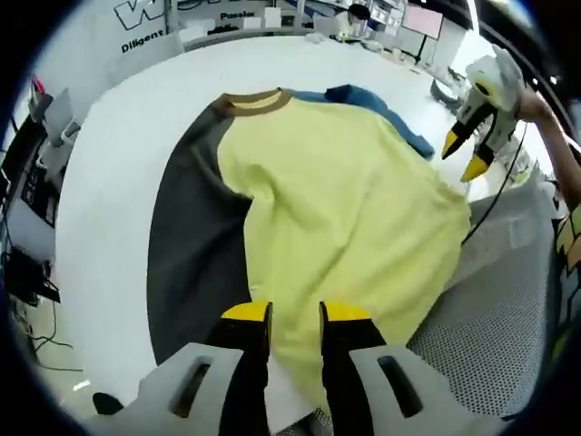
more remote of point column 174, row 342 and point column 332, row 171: point column 332, row 171
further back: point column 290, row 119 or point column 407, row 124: point column 407, row 124
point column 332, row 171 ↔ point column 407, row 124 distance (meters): 0.277
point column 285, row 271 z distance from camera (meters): 0.165
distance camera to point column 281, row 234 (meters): 0.181
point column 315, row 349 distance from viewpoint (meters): 0.138
